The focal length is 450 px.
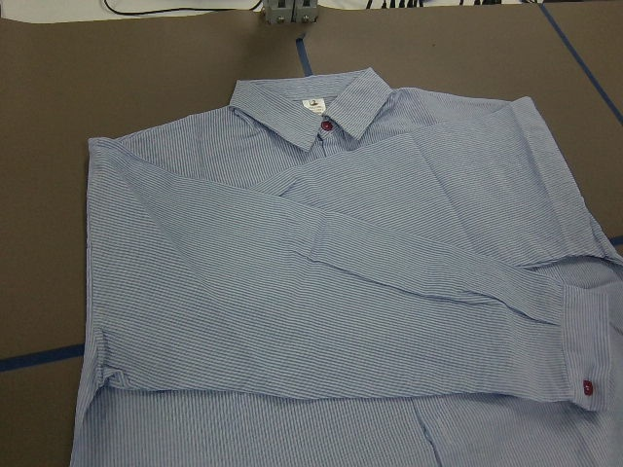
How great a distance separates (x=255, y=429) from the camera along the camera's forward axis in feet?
1.14

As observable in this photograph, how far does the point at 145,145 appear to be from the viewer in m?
0.47

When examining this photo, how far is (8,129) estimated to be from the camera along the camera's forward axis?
45.2 centimetres

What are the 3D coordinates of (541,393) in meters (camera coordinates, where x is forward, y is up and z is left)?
(0.383, -0.134, -0.195)

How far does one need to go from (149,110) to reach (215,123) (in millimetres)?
72

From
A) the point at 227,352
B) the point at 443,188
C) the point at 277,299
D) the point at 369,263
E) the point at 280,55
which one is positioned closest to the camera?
the point at 227,352

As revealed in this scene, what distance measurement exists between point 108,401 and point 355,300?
0.22 m

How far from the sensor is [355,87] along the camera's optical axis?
0.53 m

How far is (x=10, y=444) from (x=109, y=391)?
72mm

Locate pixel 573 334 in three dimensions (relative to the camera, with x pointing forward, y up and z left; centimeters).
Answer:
(41.7, -9.1, -24.2)

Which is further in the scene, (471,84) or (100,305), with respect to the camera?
(471,84)

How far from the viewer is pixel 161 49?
53.5cm

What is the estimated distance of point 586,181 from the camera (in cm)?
52.5

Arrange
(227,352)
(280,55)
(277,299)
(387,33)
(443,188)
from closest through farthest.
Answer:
(227,352)
(277,299)
(443,188)
(280,55)
(387,33)

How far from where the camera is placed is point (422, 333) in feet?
1.32

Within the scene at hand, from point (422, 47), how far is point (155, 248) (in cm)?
43.7

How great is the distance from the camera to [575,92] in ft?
1.97

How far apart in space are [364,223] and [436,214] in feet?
0.26

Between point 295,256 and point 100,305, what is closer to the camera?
point 100,305

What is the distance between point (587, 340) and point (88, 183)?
0.49 metres

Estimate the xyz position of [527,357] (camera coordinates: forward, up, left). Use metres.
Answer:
(0.401, -0.108, -0.190)

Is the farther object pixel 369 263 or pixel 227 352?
pixel 369 263

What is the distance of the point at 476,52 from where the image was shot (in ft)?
2.01
